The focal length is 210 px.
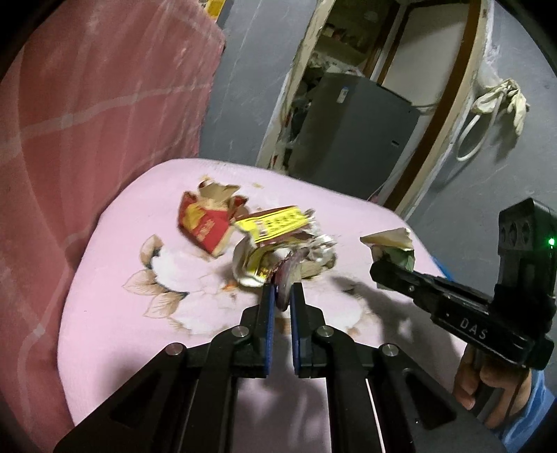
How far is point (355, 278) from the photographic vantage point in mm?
196

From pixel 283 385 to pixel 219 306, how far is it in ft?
0.215

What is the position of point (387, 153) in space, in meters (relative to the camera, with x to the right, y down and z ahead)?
(0.646, -0.480, 1.092)

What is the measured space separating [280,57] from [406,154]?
0.996 m

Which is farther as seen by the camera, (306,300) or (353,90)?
(353,90)

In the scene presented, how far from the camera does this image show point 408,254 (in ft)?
0.446

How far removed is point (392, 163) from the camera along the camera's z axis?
1140mm

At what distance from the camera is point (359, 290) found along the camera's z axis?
179 millimetres

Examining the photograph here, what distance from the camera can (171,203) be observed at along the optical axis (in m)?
0.189

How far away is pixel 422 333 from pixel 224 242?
8.04 inches

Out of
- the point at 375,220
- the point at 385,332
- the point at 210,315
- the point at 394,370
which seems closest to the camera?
the point at 394,370

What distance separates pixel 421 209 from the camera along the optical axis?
88.6 centimetres

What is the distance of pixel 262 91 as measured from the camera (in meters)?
0.531

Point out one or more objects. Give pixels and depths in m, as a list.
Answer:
- pink cushion (115, 313): 0.098 m
- dark wrapper (288, 275): 0.116 m

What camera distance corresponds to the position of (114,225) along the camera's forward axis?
0.148 m

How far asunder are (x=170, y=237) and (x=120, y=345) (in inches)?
3.72

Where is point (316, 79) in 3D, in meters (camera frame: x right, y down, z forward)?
(0.264, -1.105, 1.214)

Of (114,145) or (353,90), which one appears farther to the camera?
(353,90)
